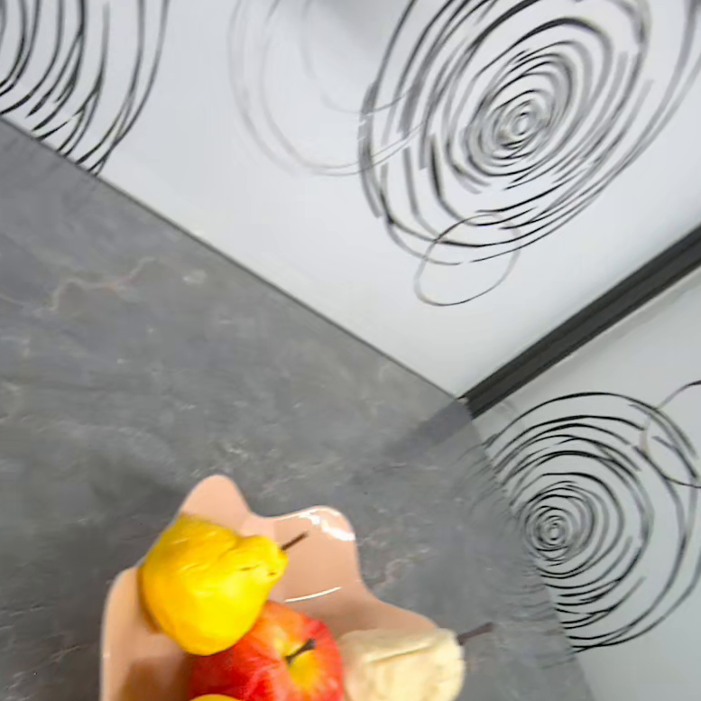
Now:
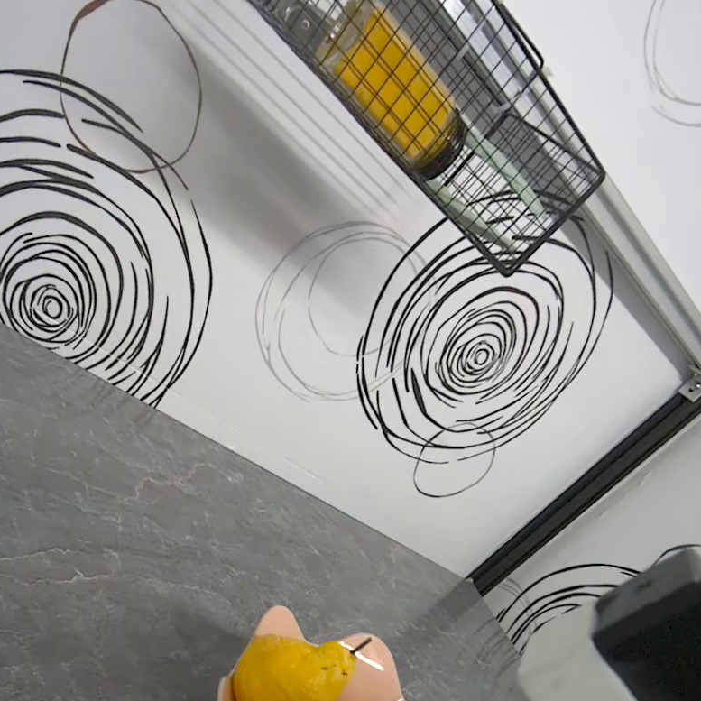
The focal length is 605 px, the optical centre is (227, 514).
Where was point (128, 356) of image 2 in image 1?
[57, 97]
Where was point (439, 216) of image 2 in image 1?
out of view
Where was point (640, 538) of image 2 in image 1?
[663, 366]
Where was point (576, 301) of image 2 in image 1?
[662, 46]
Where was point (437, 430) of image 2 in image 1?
[452, 222]
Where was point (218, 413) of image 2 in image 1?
[180, 185]
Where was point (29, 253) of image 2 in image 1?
out of view
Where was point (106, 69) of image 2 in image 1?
out of view
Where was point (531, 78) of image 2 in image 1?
out of view
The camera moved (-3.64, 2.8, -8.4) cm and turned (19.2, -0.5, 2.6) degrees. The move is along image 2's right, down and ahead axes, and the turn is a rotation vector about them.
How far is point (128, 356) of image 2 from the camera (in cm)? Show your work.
Match in image 1: (57, 97)
Lens distortion: small, but non-square pixels can throw off triangulation
Depth ≈ 64.5 cm
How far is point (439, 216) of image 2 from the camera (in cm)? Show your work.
Match in image 1: out of view, so can't triangulate
Depth ≈ 63.1 cm
